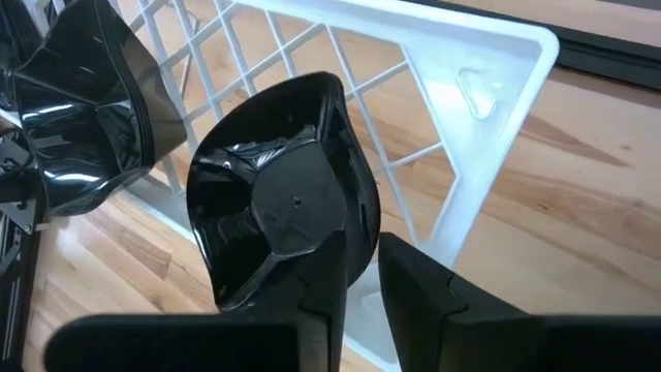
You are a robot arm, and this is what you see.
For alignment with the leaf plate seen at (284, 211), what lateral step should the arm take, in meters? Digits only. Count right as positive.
-0.029

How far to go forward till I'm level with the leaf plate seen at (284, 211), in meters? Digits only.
0.028

